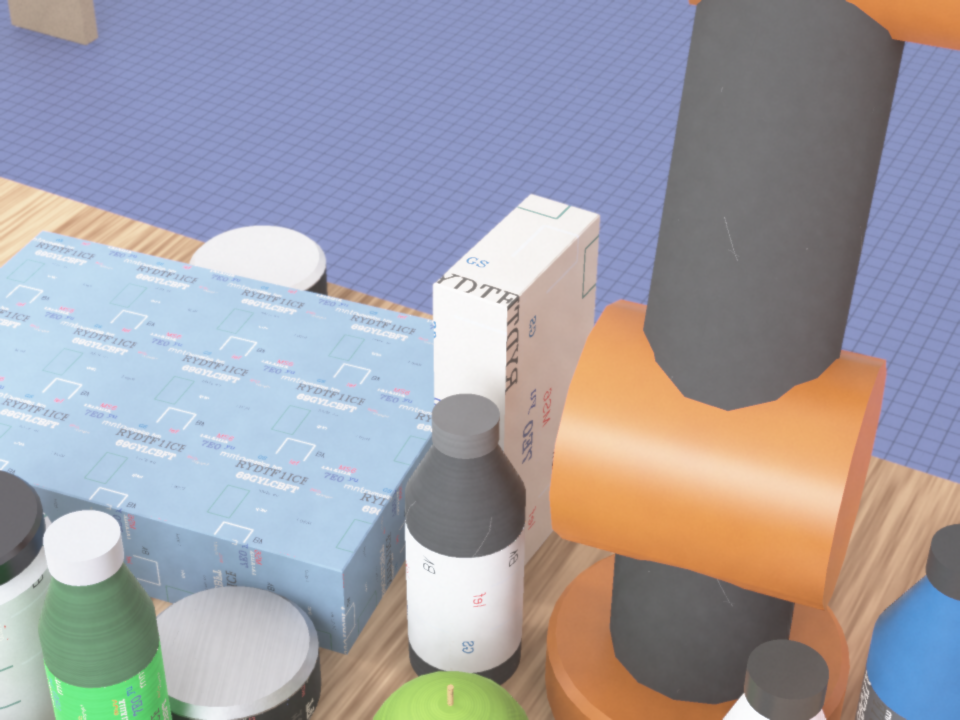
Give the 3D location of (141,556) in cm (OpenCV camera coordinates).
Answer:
(-16.9, 9.8, 83.8)

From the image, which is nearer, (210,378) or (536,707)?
(536,707)

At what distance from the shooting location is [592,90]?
10.377 feet

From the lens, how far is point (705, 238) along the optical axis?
25.84 inches

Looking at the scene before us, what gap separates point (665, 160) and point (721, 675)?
2274mm

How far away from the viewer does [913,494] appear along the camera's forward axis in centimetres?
92.3

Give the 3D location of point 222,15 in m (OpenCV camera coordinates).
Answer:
(-0.523, -0.700, 3.415)

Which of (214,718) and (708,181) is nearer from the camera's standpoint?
(708,181)

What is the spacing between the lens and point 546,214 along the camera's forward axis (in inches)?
32.09

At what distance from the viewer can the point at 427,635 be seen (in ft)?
2.586

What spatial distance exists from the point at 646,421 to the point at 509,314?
0.348 feet

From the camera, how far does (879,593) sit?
86.1cm

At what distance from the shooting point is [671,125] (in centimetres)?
305.5

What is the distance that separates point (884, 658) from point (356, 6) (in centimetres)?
294.8

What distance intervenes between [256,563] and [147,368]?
160 millimetres

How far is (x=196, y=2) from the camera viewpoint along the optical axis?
346.4 cm

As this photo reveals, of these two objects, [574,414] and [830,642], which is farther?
[830,642]
